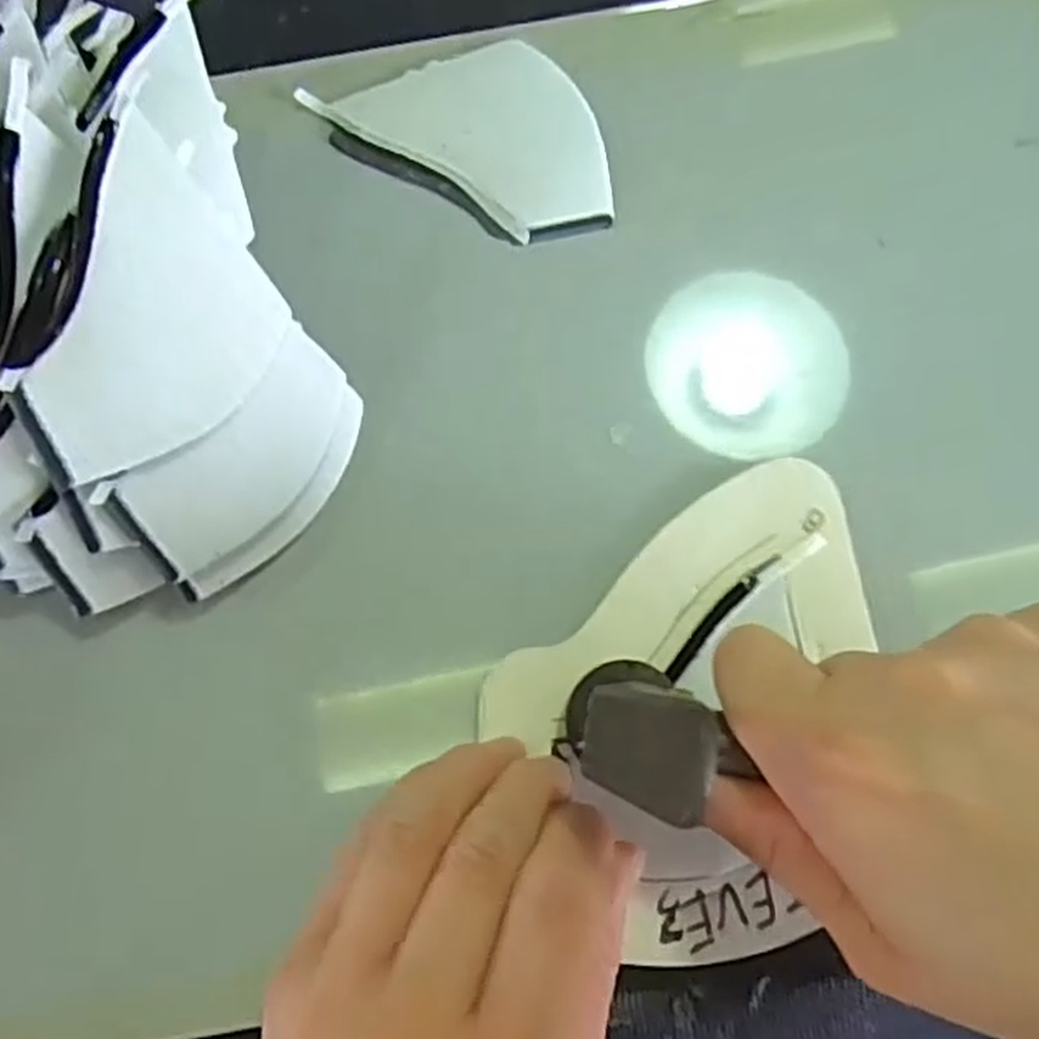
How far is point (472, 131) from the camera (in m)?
0.287
